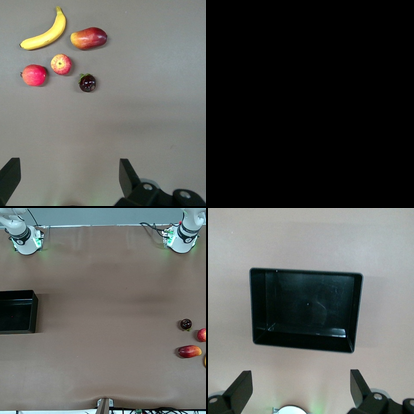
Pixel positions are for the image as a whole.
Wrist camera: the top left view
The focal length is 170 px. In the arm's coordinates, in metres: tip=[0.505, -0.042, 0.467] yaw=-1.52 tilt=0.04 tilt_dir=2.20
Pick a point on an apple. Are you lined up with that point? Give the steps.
Apple: pixel (60, 64)
Spot straight below the gripper: (81, 106)
Gap right in the picture ~ -0.064 m
Gap up in the picture ~ 0.148 m
Picture right, in the arm's axes = (cos(yaw), sin(yaw)) = (cos(-1.52), sin(-1.52)) = (0.051, -0.999)
Picture up, in the arm's axes = (-sin(yaw), cos(yaw)) = (0.999, 0.051)
Move = gap right * picture right + gap up * picture up = -0.064 * (0.051, -0.999) + 0.148 * (0.999, 0.051) = (0.145, 0.071) m
Goal = tip + move = (0.505, -0.042) + (0.145, 0.071) = (0.650, 0.029) m
Distance to move = sqrt(0.145**2 + 0.071**2) = 0.161 m
Lined up (within 0.02 m)? 0.161 >= 0.02, so no
